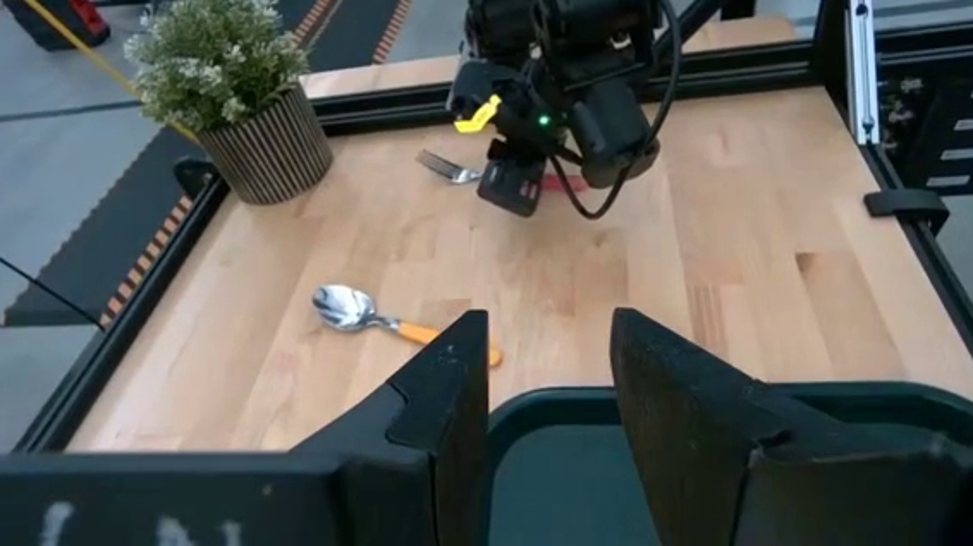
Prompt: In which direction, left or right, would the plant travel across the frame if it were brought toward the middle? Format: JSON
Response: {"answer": "right"}

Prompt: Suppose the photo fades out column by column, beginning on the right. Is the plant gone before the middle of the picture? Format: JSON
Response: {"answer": "no"}

